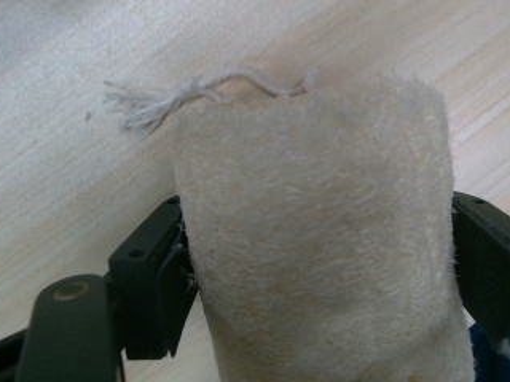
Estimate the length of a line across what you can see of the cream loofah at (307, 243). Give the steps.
Real size ≈ 5.6 cm
Opposite edges: (194, 256), (451, 228)
Size in the image = sqrt((451 - 194)^2 + (256 - 228)^2) = 259 px
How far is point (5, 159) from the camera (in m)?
0.093
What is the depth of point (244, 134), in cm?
6.6
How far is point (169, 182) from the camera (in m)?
0.106
